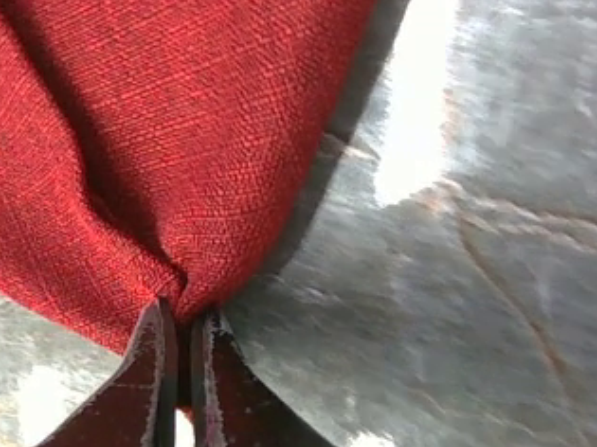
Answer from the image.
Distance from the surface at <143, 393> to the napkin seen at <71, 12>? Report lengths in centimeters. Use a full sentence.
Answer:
The distance of the napkin seen at <71, 12> from the surface at <143, 393> is about 8.0 centimeters.
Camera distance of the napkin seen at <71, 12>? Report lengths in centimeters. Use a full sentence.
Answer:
The distance from the camera to the napkin seen at <71, 12> is 13.9 centimeters.
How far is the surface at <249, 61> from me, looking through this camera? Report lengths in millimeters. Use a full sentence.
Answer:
The surface at <249, 61> lies at roughly 121 millimeters from the camera.
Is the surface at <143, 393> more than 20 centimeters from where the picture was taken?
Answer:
no
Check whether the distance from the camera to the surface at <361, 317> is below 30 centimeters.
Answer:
yes
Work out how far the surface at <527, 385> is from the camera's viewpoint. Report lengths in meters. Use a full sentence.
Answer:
The distance between the lens and the surface at <527, 385> is 0.121 meters.
